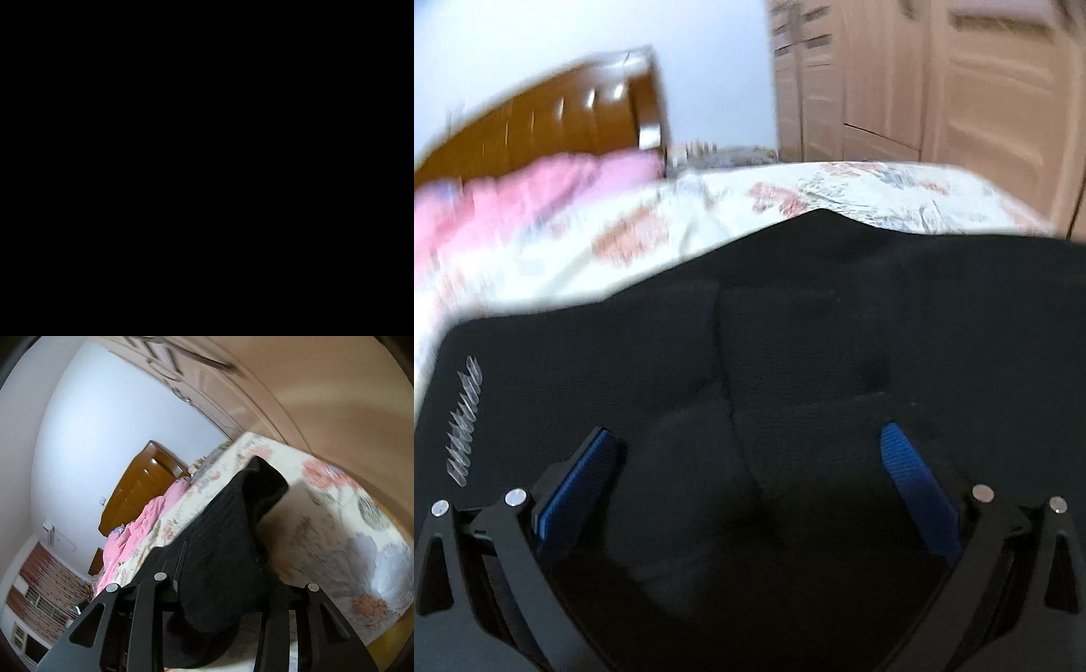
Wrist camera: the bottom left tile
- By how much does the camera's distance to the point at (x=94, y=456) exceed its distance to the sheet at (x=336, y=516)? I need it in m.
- 1.62 m
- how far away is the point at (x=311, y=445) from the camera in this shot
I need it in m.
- 0.19 m
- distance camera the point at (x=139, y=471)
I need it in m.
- 1.82 m
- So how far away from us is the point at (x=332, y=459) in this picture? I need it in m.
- 0.16 m
